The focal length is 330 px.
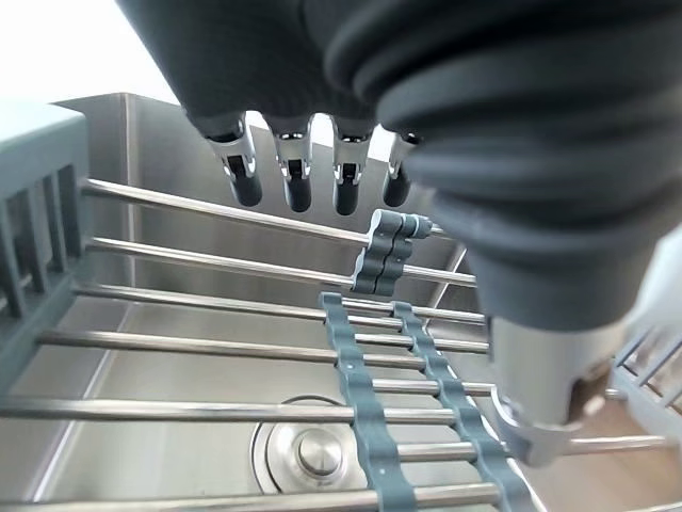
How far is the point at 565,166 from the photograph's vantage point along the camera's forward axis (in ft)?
0.149

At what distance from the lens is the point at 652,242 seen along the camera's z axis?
0.051 m

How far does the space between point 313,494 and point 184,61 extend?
12.2cm

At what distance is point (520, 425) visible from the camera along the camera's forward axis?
0.280 ft

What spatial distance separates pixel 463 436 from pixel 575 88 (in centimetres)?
16.1

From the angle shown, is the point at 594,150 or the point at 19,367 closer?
the point at 594,150

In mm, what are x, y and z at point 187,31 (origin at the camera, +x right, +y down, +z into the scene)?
(-30, -46, 64)

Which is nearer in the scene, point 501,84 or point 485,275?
point 501,84

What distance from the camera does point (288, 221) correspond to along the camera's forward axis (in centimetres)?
19.5

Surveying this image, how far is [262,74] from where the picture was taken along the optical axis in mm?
74

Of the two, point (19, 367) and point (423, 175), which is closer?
point (423, 175)

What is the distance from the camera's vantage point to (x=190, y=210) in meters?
0.178

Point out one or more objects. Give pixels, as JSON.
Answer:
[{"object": "basin drain", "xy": [315, 453]}]

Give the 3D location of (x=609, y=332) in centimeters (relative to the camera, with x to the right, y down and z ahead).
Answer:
(4.8, 1.0, 6.1)

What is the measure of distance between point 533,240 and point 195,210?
0.559 feet

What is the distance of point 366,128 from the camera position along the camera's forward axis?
0.419 ft

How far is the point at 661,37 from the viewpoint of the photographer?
1.47 inches

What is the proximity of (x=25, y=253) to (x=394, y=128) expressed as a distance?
148 millimetres
